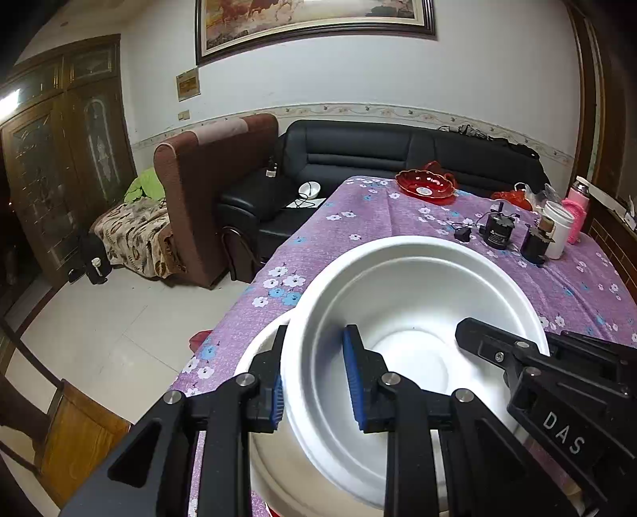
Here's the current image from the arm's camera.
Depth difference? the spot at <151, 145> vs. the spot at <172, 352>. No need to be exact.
100 centimeters
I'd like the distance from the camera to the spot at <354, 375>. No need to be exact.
8 centimeters
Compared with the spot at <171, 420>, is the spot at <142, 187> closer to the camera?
No
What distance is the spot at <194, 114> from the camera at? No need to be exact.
174 centimeters
